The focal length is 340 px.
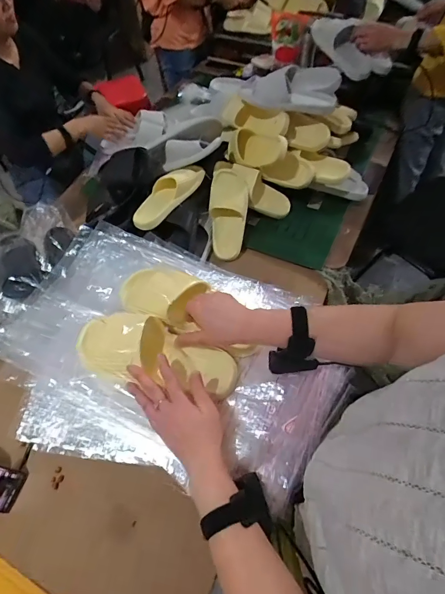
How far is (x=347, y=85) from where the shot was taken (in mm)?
1220

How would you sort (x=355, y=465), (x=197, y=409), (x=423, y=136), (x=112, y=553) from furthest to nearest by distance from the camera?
(x=423, y=136) > (x=112, y=553) > (x=197, y=409) > (x=355, y=465)

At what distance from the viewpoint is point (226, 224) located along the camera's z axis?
3.286 ft

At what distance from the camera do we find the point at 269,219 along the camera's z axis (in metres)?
1.09

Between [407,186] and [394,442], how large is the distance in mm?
1571

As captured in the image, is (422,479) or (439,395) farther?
(439,395)

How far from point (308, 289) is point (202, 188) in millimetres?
415

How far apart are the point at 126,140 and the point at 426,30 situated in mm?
1057

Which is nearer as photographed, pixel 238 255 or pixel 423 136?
pixel 238 255

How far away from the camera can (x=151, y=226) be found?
3.138 feet

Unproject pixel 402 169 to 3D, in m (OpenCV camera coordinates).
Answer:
(0.788, -0.557, 1.496)

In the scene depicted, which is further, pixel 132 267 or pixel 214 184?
pixel 214 184

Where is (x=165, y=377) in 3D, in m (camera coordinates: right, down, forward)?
(-0.084, 0.117, 0.498)

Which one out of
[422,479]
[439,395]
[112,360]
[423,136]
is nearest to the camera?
[422,479]

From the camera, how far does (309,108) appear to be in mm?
981

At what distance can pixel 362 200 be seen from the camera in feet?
3.71

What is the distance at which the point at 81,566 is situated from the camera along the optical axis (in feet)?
2.09

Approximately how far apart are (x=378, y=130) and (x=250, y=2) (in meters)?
1.13

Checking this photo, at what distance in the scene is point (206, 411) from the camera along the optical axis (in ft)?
1.50

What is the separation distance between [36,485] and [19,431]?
11.40 inches

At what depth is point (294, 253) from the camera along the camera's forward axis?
1.08 metres

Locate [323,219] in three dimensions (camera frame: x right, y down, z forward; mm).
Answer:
(324, -248, 1092)

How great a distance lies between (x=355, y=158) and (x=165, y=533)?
142.0cm
